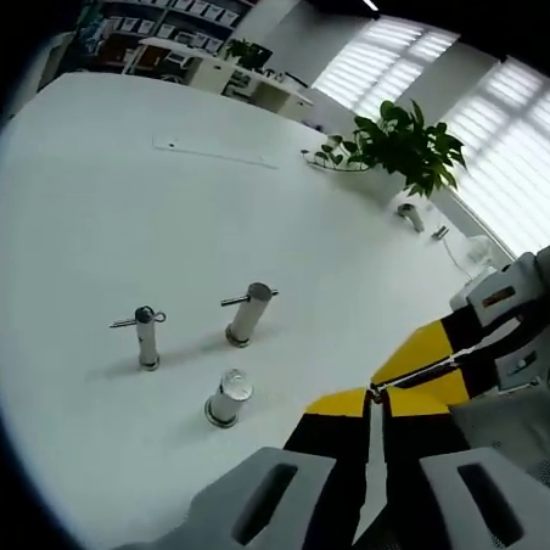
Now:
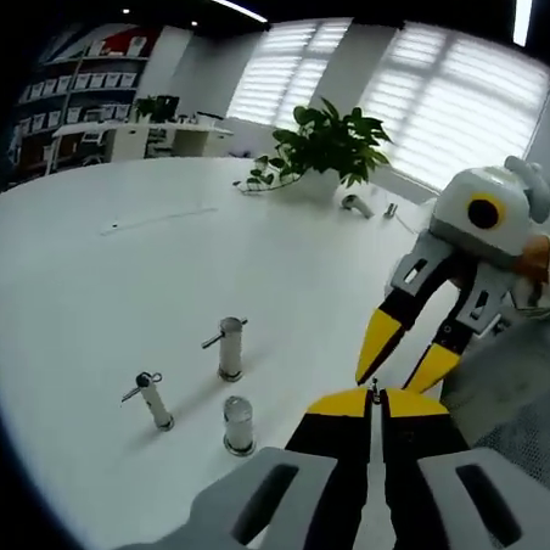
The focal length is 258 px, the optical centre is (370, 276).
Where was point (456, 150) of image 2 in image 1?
[519, 197]
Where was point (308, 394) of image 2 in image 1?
[308, 388]
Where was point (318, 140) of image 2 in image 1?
[397, 140]
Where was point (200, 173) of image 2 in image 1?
[271, 129]
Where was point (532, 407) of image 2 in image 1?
hidden
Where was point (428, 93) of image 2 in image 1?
[510, 132]
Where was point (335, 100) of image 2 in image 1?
[423, 108]
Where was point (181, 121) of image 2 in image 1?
[268, 75]
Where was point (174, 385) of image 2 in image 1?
[175, 330]
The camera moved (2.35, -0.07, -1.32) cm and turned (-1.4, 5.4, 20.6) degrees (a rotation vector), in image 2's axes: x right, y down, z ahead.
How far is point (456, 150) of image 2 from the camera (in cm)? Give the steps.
Same point in image 1: (519, 197)
Lens distortion: too large to triangulate
Estimated depth ≈ 210.2 cm
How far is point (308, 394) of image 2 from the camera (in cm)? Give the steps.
Same point in image 1: (308, 388)
Lens distortion: too large to triangulate
Estimated depth ≈ 23.5 cm
